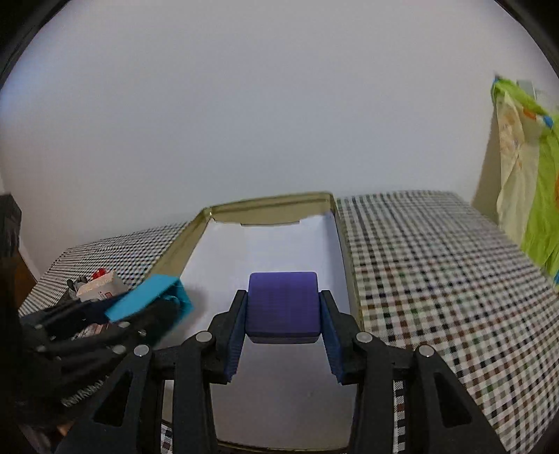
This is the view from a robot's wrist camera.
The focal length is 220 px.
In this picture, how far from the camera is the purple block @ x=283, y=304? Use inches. 4.3in
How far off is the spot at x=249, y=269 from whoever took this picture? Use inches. 10.1in
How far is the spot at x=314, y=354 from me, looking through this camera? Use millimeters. 158mm
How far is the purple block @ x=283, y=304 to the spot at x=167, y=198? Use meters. 0.382m
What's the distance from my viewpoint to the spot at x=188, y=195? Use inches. 15.3in
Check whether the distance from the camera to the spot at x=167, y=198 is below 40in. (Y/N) Y
